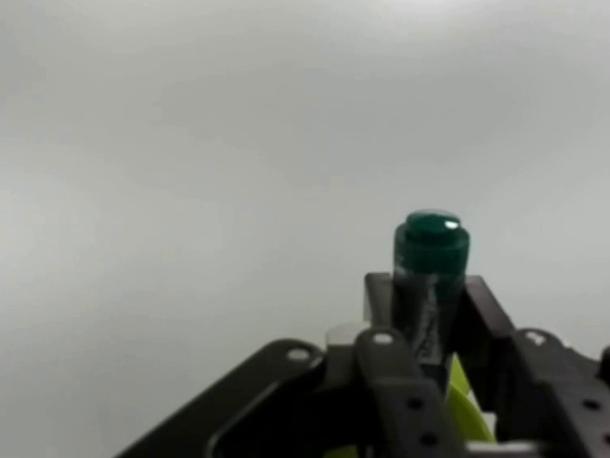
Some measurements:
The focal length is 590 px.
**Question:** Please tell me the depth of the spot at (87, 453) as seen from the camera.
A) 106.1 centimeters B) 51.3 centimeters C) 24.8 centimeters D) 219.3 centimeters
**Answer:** C

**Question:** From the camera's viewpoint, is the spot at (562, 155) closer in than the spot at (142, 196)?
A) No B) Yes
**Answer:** A

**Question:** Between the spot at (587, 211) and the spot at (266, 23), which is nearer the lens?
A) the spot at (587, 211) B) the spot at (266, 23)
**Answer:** B

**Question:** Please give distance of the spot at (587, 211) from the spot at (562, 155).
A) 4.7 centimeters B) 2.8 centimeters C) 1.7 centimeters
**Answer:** A

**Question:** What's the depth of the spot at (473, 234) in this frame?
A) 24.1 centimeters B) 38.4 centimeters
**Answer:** B

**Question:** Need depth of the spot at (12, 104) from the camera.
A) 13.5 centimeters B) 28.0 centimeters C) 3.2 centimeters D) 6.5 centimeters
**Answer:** B

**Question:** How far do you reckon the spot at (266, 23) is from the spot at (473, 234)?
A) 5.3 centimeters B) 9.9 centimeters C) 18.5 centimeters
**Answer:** C

